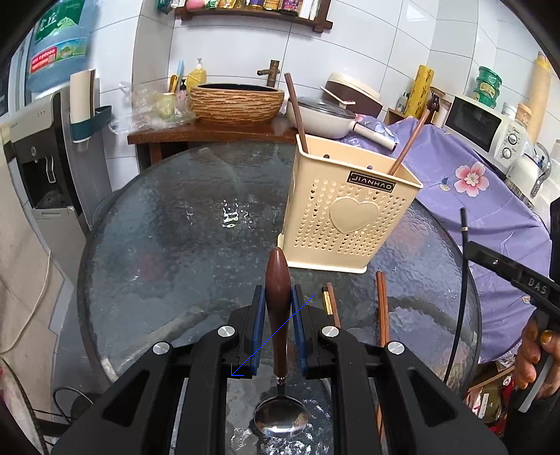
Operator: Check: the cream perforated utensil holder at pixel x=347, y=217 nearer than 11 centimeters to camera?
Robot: nope
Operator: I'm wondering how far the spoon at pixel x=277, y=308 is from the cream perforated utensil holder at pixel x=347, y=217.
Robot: 15 centimeters
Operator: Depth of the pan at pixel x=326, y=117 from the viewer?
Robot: 67 centimeters
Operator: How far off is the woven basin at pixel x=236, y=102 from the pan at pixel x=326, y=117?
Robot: 32 centimeters
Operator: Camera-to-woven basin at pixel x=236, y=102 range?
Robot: 61 centimeters
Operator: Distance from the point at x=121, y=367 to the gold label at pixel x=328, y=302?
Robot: 25 centimeters
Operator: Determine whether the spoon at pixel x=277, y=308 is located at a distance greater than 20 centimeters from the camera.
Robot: nope
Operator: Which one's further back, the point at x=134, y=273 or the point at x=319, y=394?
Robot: the point at x=134, y=273
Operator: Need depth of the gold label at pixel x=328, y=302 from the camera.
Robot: 25 centimeters
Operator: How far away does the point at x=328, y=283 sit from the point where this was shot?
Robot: 27 centimeters
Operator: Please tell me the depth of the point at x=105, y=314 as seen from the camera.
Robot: 18 centimeters
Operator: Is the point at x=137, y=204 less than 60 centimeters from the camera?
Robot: yep
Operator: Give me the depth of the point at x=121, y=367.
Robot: 14 centimeters
